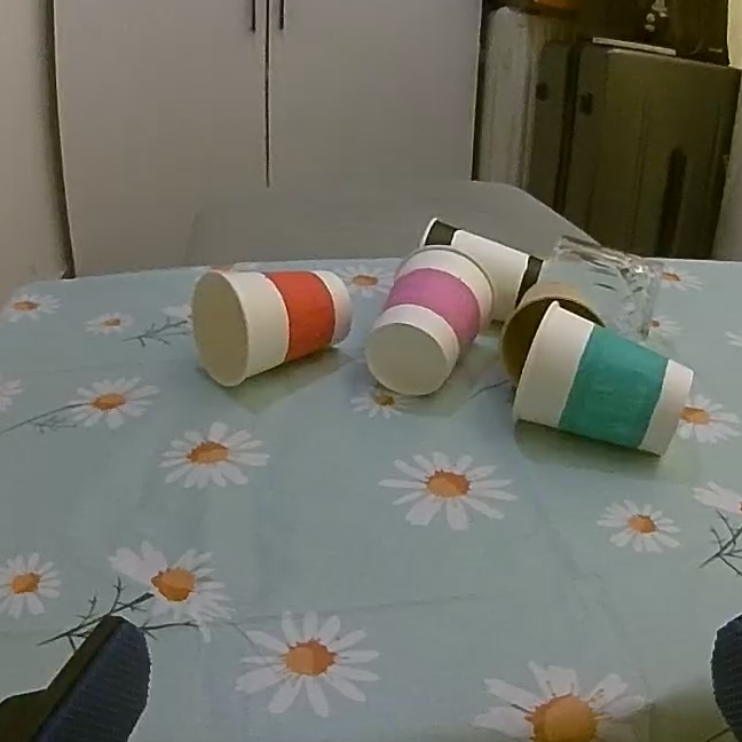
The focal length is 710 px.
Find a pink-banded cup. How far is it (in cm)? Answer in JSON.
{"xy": [428, 331], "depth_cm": 41.8}
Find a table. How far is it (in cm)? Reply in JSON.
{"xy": [432, 576], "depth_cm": 31.4}
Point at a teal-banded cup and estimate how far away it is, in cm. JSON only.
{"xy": [605, 377], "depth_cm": 37.8}
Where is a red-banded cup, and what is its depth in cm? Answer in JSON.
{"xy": [270, 324], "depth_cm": 42.4}
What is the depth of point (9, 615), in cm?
26.7
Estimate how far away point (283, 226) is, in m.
0.912
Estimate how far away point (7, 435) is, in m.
0.382
